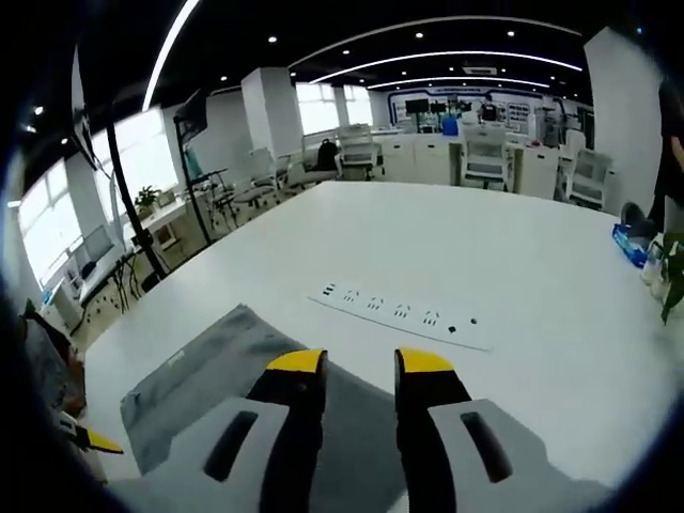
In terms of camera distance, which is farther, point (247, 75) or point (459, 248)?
point (247, 75)

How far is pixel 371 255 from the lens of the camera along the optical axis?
433mm

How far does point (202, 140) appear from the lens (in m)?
3.29

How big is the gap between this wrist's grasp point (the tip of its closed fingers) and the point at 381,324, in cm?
16.9

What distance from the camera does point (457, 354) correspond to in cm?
22.6

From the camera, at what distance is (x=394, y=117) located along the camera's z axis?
5.77 metres

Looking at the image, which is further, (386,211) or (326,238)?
(386,211)

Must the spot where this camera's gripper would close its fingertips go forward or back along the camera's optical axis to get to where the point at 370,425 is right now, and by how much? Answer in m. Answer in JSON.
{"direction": "forward", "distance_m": 0.045}

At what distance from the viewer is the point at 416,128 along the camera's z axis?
4.97m

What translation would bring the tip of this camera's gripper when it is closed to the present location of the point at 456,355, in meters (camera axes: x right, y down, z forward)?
(0.108, 0.068, 0.097)

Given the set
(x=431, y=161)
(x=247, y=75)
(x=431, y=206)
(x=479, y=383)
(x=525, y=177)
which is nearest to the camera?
(x=479, y=383)

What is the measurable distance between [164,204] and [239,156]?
98.57 inches

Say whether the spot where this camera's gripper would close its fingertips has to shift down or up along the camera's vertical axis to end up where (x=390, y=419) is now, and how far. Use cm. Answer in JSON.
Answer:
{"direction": "down", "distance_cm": 11.2}

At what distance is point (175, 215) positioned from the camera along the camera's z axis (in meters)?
1.52

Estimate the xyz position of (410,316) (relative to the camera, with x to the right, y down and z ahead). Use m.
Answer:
(0.076, 0.090, 0.291)

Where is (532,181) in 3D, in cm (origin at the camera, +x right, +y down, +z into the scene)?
(180.0, -69.6, 168.6)

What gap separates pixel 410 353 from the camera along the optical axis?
0.10 meters

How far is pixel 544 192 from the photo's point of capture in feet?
5.44

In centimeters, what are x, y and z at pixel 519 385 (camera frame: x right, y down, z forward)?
(18.1, 14.9, 16.5)

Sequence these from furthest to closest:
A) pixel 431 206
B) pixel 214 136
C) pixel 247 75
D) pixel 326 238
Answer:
pixel 214 136
pixel 247 75
pixel 431 206
pixel 326 238

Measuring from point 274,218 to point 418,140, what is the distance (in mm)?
2074

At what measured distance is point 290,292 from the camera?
1.233ft

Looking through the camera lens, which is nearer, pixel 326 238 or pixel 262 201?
pixel 326 238

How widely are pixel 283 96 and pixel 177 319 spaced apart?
449.2cm

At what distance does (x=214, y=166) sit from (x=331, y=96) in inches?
146.10

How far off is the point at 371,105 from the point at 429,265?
7007mm

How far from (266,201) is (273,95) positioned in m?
2.06
